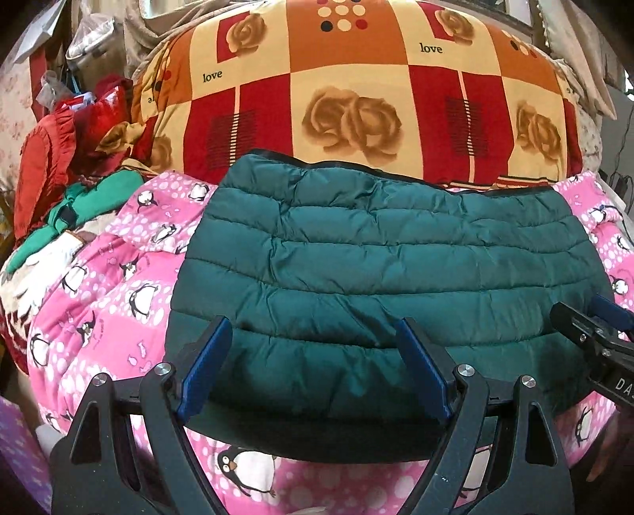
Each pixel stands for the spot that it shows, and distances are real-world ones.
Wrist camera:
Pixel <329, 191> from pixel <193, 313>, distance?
roughly 5.9 inches

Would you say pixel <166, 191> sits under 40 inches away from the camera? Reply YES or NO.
YES

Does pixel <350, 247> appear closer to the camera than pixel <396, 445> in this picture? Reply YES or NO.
NO

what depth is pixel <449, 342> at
roughly 4.8 inches

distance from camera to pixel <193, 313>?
roughly 5.6 inches

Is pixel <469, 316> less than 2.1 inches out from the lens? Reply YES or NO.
NO

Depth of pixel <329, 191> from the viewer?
roughly 8.3 inches

